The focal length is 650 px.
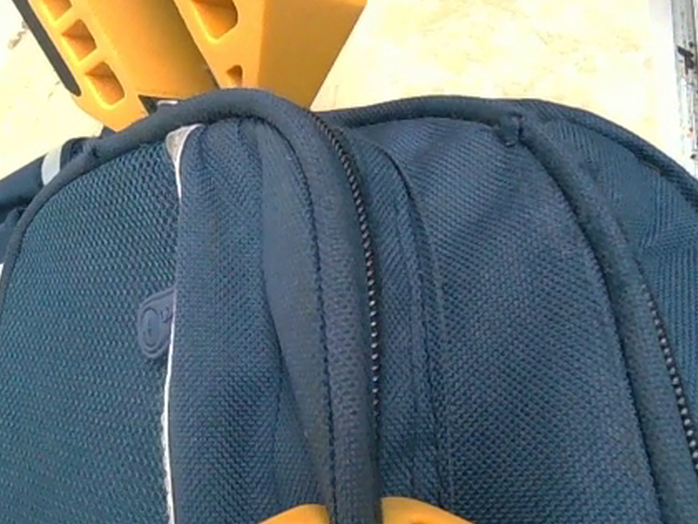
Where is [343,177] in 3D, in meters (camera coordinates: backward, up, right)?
(-0.101, 0.013, -0.001)

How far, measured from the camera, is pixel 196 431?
0.105m

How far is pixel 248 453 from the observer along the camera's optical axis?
105mm

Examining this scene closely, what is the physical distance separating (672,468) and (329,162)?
0.071 meters

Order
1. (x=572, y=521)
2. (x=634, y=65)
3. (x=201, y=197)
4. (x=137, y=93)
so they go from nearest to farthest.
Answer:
(x=572, y=521), (x=201, y=197), (x=137, y=93), (x=634, y=65)

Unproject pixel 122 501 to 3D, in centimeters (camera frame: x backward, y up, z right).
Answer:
(-12.9, -4.9, -4.6)

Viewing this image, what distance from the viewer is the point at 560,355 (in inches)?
4.14

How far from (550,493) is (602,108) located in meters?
0.220

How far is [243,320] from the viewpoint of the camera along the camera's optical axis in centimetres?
11.0

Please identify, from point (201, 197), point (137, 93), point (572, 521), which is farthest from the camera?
point (137, 93)

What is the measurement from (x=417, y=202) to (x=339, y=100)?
9.03 inches

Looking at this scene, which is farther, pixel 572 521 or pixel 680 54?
pixel 680 54

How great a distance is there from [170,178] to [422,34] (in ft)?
0.785

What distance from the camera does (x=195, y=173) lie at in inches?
4.82

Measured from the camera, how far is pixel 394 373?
10.2 centimetres

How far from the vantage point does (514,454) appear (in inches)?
3.99

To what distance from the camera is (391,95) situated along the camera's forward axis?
12.85 inches

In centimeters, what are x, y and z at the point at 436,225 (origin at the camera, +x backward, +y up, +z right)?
(-11.9, 0.7, 1.6)

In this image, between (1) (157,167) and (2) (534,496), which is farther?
(1) (157,167)

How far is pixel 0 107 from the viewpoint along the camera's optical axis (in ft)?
1.533

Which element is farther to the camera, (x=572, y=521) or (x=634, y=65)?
(x=634, y=65)

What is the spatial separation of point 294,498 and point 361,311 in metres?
0.034

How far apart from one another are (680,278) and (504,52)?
21.6cm
